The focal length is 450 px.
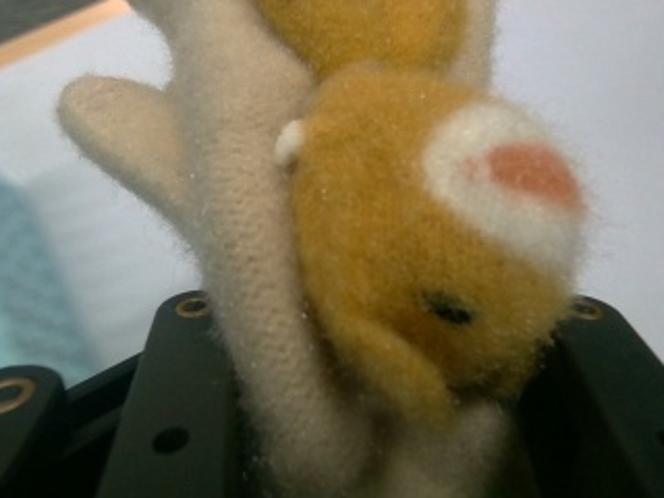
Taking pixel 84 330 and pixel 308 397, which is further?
pixel 84 330

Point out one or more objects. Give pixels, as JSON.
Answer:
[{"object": "plush glove", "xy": [382, 260]}]

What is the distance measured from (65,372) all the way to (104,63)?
0.654 feet

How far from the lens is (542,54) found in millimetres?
293

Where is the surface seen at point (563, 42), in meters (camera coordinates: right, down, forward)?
(0.154, -0.138, 0.297)

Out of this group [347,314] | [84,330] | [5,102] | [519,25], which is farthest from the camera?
[519,25]

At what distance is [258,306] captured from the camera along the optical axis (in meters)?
0.06

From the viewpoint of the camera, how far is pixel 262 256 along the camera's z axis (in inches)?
2.45

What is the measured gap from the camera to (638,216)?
252mm

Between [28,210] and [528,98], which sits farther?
[528,98]

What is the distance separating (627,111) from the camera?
27.8 centimetres

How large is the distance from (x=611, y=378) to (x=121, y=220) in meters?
0.24

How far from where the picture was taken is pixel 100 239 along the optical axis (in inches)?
9.47

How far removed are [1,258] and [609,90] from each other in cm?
34.0

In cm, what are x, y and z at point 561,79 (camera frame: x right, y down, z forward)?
(14.7, -10.8, 28.6)

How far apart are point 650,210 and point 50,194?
1.108ft

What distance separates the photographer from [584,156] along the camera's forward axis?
266mm

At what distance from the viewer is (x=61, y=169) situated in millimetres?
255
